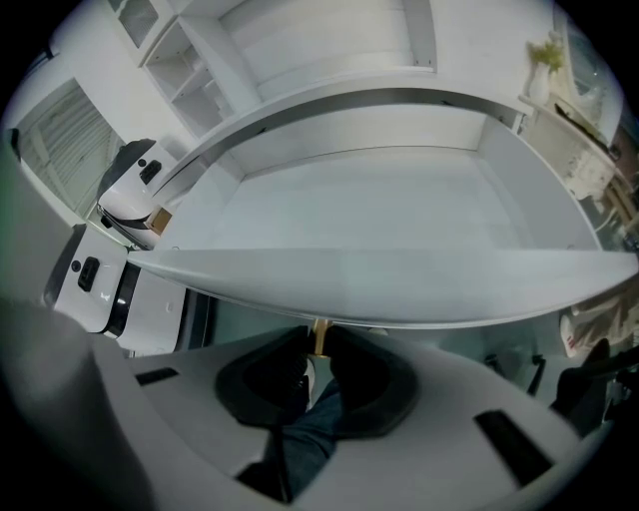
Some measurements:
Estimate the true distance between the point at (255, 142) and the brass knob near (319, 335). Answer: 0.344 m
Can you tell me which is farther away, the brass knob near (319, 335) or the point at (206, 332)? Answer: the point at (206, 332)
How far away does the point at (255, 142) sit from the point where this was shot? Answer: 0.249 m
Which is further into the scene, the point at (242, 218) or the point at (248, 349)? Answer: the point at (242, 218)
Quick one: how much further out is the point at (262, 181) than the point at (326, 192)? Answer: 0.078 m
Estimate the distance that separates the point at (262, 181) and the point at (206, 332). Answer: 1.161 m
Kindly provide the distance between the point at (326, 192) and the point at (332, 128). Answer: 0.123 m
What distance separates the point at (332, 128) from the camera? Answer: 0.210 m
